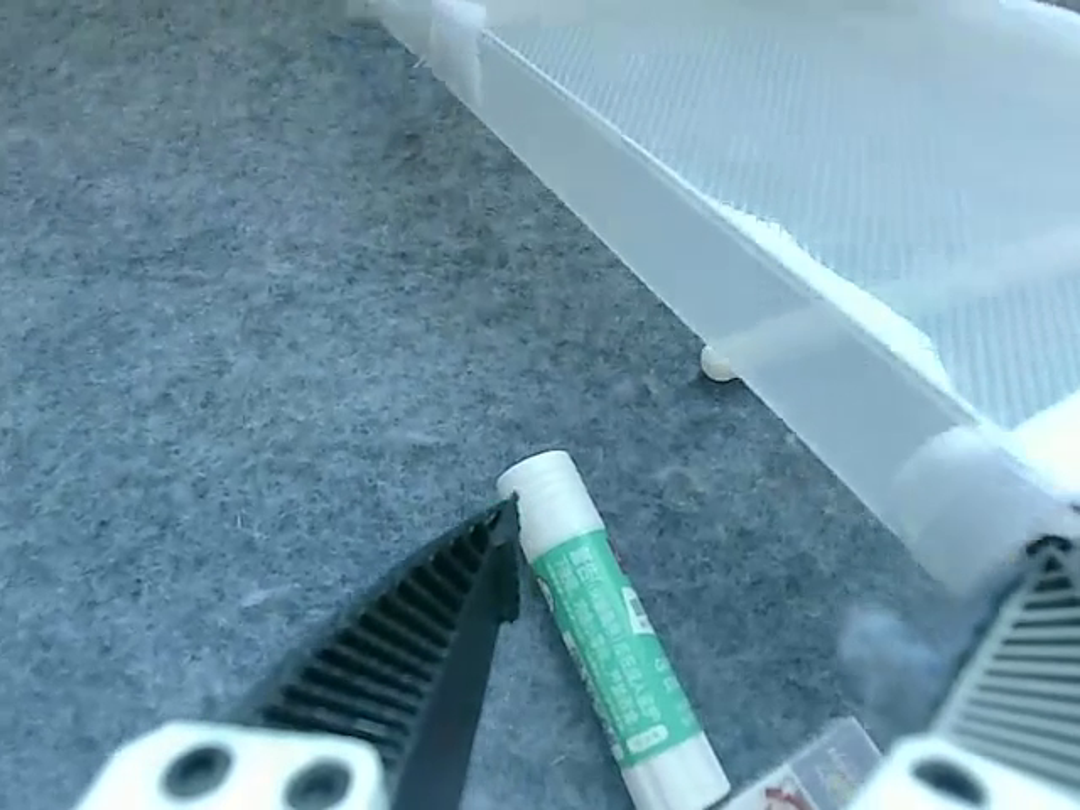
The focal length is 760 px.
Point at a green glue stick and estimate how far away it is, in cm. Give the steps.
Pixel: (599, 633)
Endpoints: (570, 654), (646, 617)
Size in pixels = √((646 - 570)² + (654 - 617)²) = 85 px
True size ≈ 1.9 cm
Depth = focal length × true size / size in pixels = 760 × 1.9 / 85 = 17.0 cm
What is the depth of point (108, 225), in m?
0.24
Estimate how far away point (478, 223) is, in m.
0.23
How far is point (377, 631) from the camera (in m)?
0.10
